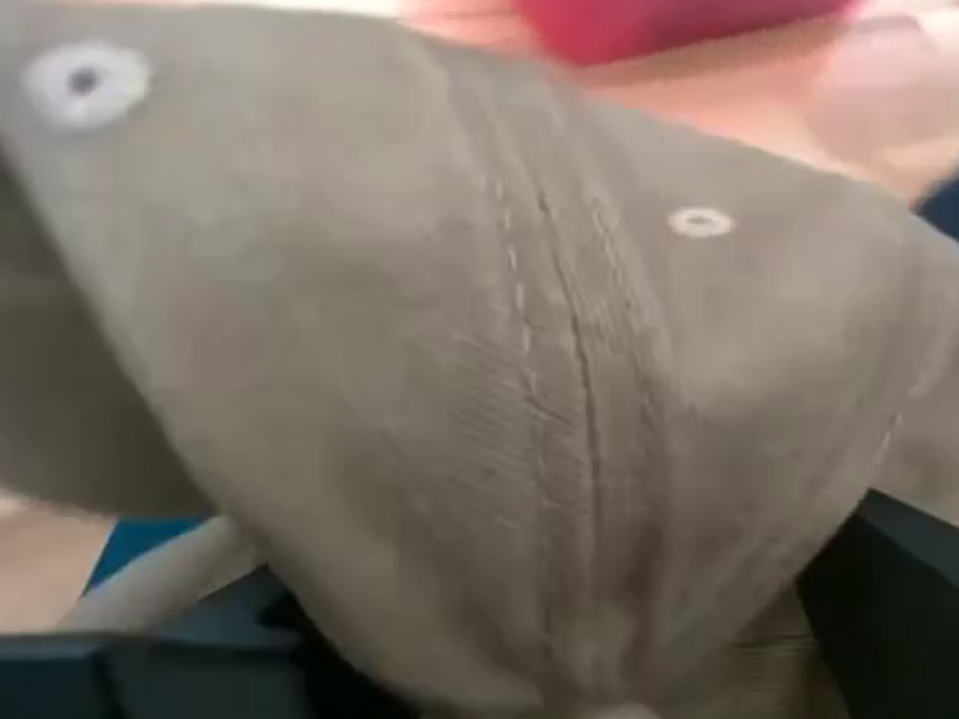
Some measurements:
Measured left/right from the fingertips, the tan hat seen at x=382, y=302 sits 2.6 cm left.
